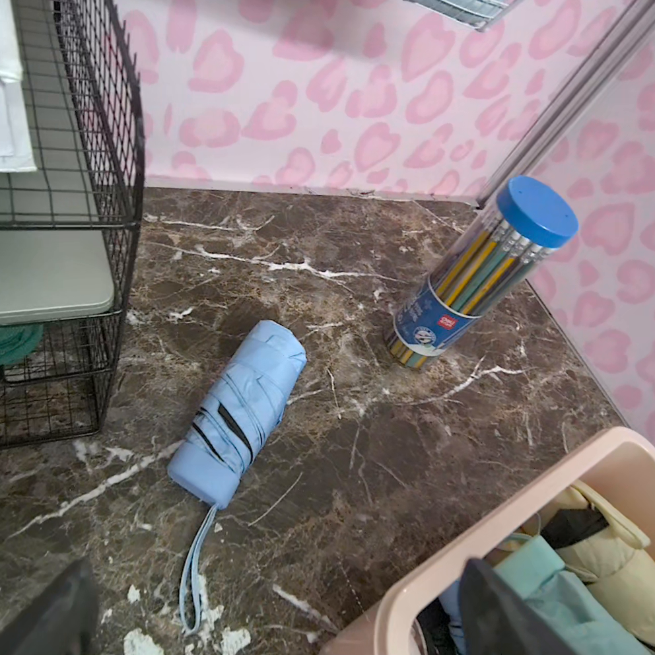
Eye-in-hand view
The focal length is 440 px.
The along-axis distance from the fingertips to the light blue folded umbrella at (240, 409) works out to 23.5 centimeters.
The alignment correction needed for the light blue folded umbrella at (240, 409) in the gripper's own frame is 3.0 centimeters to the left and 13.0 centimeters down.
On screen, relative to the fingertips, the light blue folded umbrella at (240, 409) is higher.
